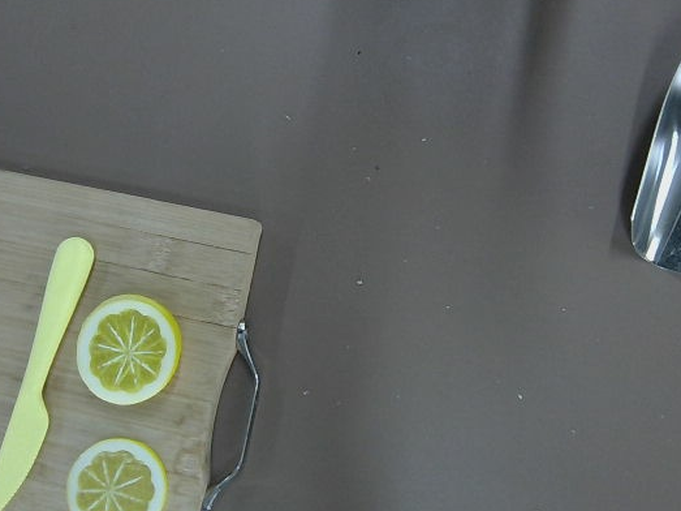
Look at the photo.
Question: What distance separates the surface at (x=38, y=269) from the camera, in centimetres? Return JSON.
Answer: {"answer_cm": 37}

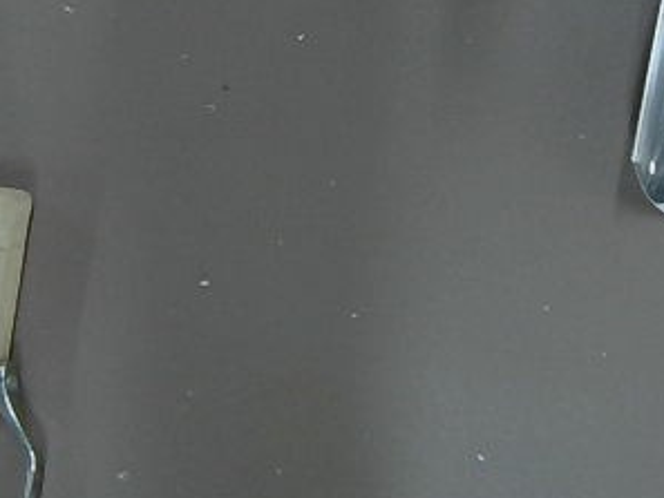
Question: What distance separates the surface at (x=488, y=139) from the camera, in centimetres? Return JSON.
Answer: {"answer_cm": 37}

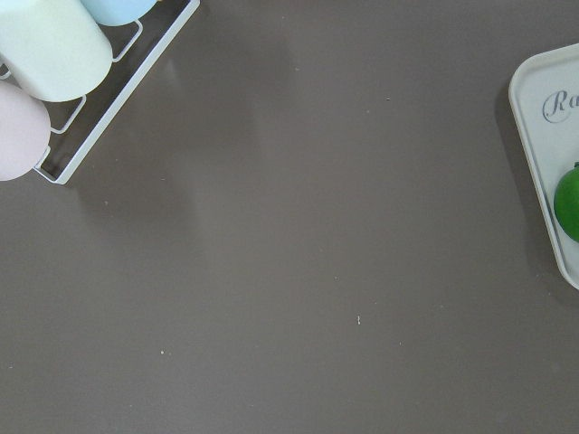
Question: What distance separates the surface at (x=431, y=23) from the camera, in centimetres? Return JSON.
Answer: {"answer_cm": 39}

